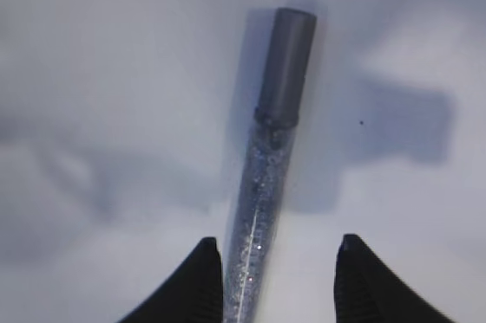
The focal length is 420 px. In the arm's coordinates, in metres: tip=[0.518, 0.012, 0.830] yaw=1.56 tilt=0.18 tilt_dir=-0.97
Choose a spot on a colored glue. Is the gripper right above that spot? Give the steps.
Colored glue: pixel (265, 197)
Spot straight below the gripper: (286, 186)
Error right in the picture ~ -0.007 m
Error up in the picture ~ -0.003 m
Picture right, in the arm's axes = (cos(yaw), sin(yaw)) = (cos(1.56), sin(1.56)) = (0.011, 1.000)
Picture up, in the arm's axes = (-sin(yaw), cos(yaw)) = (-1.000, 0.011)
Move = error right * picture right + error up * picture up = -0.007 * (0.011, 1.000) + (-0.003) * (-1.000, 0.011) = (0.003, -0.007) m
Target = tip + move = (0.518, 0.012) + (0.003, -0.007) = (0.521, 0.005) m
Length of the move = sqrt(0.003**2 + (-0.007)**2) = 0.008 m
Lined up (within 0.02 m)? 0.008 < 0.02, so yes
